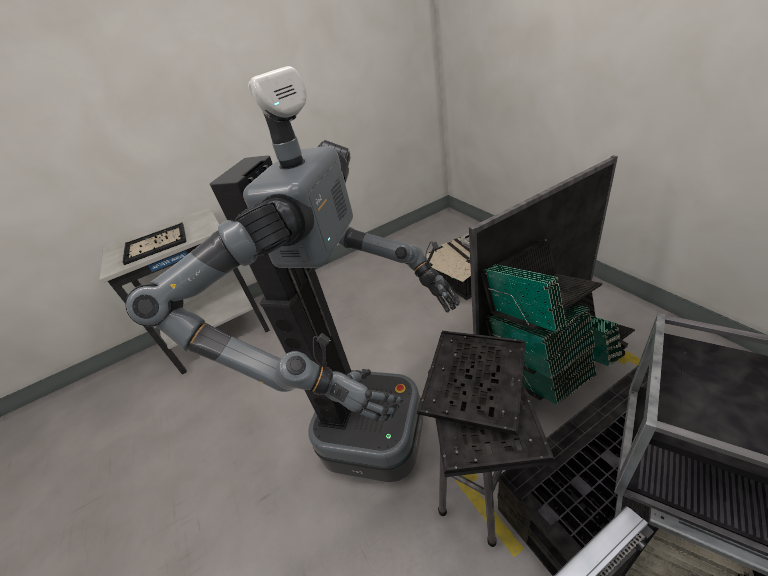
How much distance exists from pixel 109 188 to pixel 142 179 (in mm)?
176

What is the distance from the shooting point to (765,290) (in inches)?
65.73

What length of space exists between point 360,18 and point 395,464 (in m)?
2.609

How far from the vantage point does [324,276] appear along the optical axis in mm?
2983

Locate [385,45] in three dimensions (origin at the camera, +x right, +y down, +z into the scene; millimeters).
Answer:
(10, -1659, 2549)

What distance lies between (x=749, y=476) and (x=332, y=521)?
142.0 cm

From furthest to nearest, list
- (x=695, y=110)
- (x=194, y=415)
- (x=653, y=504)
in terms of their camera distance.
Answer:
(x=194, y=415) > (x=695, y=110) > (x=653, y=504)

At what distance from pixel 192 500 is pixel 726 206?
108.87 inches

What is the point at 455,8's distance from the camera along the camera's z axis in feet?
8.019

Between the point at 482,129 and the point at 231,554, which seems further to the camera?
the point at 482,129

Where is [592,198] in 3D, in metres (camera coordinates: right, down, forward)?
(0.857, -0.368, 1.532)

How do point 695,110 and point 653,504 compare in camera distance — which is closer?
point 653,504

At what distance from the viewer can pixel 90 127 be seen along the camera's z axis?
197.3 centimetres

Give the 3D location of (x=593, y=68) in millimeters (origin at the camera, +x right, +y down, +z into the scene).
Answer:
(1055, -1105, 1877)

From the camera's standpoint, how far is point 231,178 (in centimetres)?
97.0

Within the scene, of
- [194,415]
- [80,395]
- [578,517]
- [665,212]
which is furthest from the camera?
[80,395]

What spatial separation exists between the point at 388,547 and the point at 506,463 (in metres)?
0.823

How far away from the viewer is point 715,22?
142.5 centimetres

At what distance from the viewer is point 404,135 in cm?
294.2

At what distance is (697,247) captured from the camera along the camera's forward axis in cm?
183.1

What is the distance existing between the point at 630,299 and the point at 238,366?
2265 millimetres

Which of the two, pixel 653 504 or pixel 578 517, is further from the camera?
pixel 578 517

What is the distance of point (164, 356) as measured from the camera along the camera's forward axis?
101.04 inches
